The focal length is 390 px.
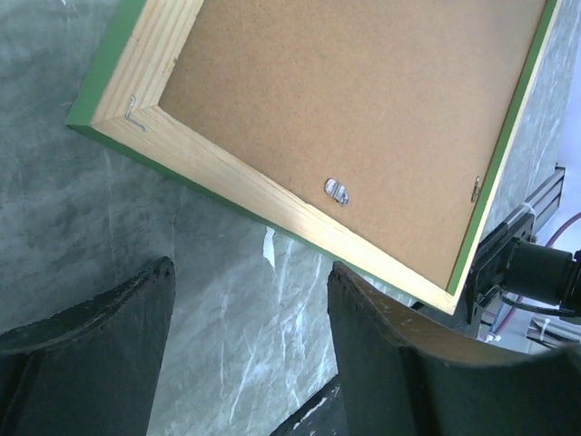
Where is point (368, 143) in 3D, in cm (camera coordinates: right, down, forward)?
(4.1, -3.9, 21.0)

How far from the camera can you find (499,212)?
0.455 metres

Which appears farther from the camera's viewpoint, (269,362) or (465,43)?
(465,43)

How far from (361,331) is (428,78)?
0.651 ft

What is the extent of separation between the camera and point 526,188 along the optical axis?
1.716ft

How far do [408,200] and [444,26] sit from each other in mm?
109

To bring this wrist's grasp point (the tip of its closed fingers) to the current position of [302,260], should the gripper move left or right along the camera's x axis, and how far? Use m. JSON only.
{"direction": "right", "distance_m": 0.022}

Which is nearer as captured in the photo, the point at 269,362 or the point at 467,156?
the point at 269,362

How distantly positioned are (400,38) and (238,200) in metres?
0.138

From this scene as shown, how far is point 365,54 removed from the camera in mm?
193

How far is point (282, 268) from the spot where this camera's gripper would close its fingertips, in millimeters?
53

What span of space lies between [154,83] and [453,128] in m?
0.236

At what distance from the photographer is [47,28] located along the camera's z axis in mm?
104

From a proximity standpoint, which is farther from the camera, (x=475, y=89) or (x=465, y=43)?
(x=475, y=89)

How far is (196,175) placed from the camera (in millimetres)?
127

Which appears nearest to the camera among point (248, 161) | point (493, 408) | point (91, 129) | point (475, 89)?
point (493, 408)

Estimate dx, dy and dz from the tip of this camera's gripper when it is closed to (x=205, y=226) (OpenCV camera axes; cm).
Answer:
(-2.0, -1.5, 1.1)

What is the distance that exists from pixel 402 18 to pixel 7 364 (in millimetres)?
226

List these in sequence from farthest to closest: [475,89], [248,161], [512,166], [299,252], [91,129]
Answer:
1. [512,166]
2. [475,89]
3. [299,252]
4. [248,161]
5. [91,129]

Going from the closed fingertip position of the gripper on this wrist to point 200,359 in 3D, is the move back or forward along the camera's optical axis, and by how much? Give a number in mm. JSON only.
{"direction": "forward", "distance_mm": 24}

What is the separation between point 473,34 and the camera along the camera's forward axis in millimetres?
283

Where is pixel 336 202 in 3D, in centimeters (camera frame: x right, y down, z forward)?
(2.3, -0.8, 20.0)

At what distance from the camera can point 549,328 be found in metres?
0.734

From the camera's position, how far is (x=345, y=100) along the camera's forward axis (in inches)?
7.43

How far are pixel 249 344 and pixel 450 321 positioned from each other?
277 mm

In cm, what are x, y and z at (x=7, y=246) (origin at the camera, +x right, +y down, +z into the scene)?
(-8.2, 0.8, 10.8)

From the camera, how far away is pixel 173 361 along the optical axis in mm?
162
